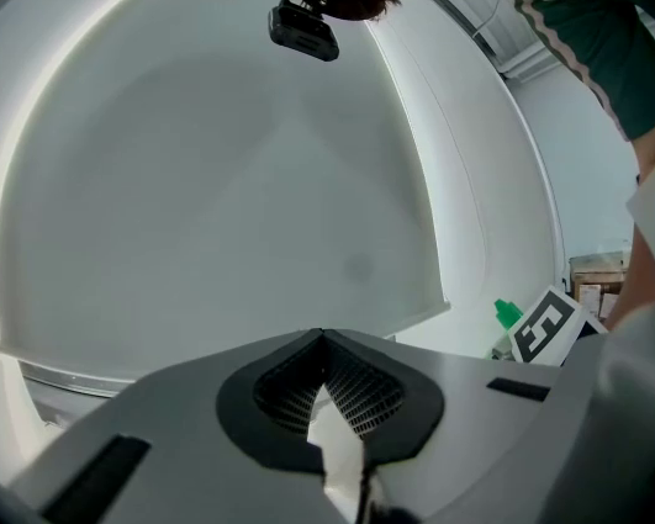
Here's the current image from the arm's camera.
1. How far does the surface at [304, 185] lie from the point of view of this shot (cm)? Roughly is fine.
23 centimeters.
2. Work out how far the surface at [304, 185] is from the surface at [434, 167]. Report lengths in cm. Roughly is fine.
25 centimeters.
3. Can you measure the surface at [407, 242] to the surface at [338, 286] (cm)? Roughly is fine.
14 centimeters.
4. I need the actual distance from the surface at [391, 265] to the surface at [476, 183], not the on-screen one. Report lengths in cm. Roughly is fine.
20 centimeters.
